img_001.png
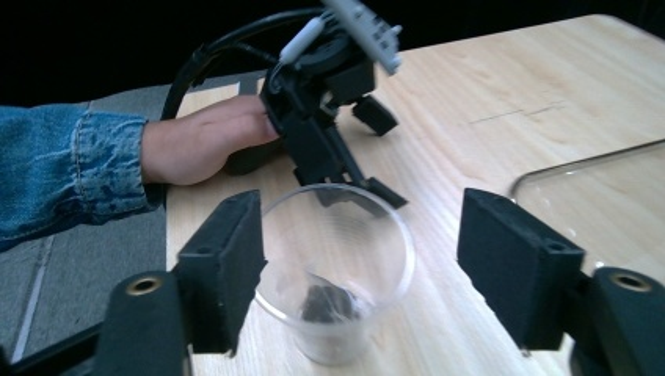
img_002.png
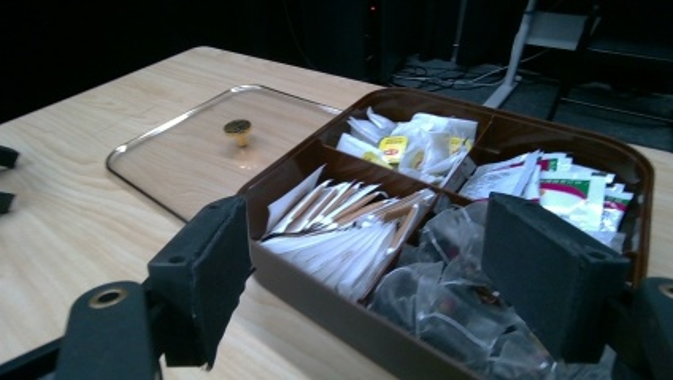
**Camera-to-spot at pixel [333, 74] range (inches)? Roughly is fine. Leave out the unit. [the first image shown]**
8

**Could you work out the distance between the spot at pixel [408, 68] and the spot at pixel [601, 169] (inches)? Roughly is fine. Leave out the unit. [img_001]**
9

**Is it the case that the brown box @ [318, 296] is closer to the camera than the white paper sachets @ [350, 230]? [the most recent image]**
Yep

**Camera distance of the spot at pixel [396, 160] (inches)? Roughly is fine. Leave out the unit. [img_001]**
12

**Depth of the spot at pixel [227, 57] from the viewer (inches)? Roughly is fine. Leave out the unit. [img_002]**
26

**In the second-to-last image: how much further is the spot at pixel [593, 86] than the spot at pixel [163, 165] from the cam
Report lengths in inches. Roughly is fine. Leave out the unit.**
4

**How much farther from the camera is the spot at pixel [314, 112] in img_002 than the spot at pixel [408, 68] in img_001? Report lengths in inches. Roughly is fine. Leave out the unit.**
3

